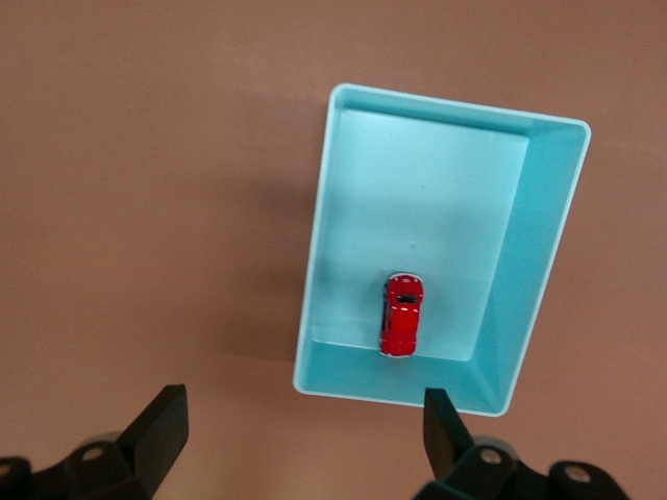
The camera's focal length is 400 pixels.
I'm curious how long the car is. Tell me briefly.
Roughly 103mm at its longest.
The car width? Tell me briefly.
Somewhere near 43mm.
